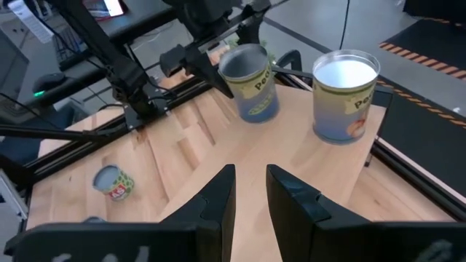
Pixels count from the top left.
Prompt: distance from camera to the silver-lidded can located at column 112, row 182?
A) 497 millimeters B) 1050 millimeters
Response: A

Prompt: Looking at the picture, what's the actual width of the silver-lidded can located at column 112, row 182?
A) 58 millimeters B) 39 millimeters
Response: A

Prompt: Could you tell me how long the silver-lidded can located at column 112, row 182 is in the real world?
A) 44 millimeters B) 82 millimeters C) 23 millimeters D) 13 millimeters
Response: B

